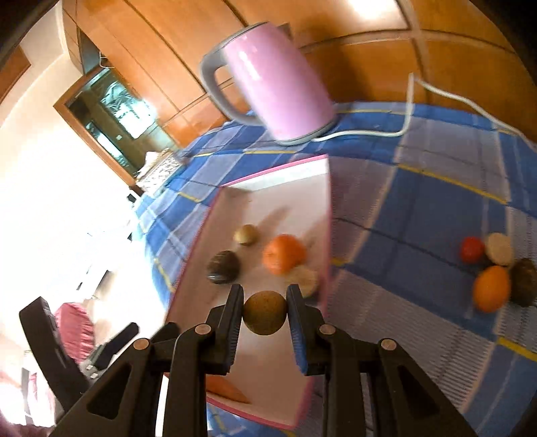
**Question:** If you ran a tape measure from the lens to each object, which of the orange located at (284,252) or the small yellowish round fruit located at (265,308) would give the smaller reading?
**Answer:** the small yellowish round fruit

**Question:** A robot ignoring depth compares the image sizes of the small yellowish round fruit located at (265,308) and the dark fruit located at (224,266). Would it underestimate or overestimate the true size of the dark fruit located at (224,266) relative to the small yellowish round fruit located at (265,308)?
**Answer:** underestimate

